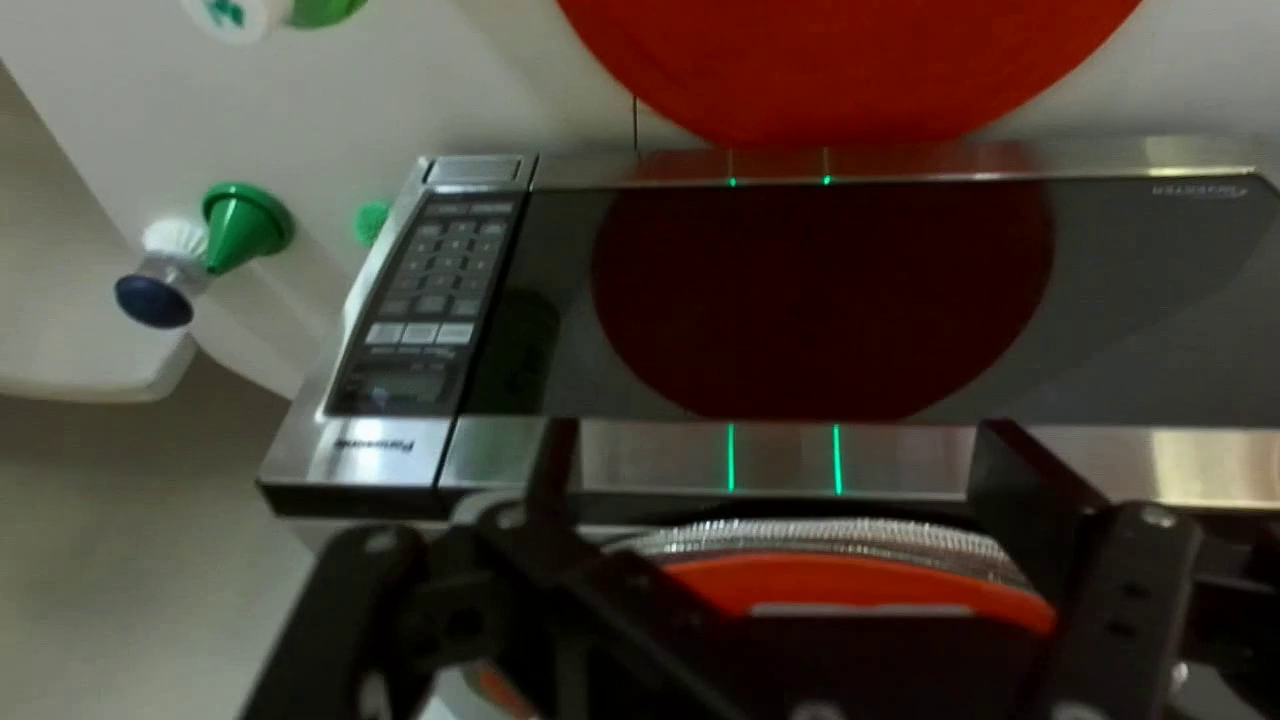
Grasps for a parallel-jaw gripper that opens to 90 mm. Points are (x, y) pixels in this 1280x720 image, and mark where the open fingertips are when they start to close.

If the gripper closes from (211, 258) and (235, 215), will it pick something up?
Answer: Yes

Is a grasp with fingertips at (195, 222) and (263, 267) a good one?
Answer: Yes

